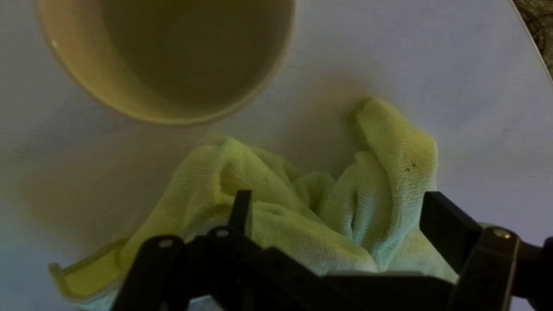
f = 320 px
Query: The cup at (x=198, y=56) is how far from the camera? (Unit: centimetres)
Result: approximately 20.4 cm
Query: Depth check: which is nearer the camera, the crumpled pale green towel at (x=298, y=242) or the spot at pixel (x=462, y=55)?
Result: the crumpled pale green towel at (x=298, y=242)
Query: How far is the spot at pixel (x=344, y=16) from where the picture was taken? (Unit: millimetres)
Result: approximately 208 mm
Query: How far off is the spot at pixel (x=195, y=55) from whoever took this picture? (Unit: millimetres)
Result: approximately 204 mm
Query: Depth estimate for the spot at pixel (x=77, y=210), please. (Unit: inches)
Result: approximately 8.5 in
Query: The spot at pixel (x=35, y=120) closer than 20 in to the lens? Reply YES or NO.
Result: YES
